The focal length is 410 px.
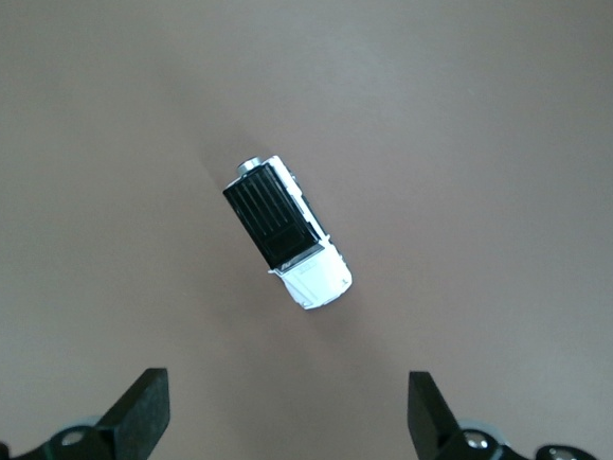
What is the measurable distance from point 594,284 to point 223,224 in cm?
32.8

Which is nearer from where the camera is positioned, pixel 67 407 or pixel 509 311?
pixel 509 311

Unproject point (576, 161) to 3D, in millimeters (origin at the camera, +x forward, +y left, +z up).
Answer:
(337, -229, 58)

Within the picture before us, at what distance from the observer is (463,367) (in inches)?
14.27

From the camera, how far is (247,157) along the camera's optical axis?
353 millimetres

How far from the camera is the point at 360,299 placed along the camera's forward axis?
361mm

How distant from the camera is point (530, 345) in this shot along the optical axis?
35.7 centimetres

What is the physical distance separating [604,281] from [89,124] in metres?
0.468

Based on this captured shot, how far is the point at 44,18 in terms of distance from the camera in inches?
13.80

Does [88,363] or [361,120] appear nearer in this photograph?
[361,120]

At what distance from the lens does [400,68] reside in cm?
33.7

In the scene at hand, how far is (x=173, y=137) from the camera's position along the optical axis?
35.5 centimetres

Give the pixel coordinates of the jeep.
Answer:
(285, 233)

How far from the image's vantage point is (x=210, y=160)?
355 mm

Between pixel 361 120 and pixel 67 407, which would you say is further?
pixel 67 407

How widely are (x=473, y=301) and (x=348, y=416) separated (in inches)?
6.06

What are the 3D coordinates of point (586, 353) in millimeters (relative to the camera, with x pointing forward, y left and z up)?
(354, -249, -110)

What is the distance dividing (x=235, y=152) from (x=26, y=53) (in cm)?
19.7
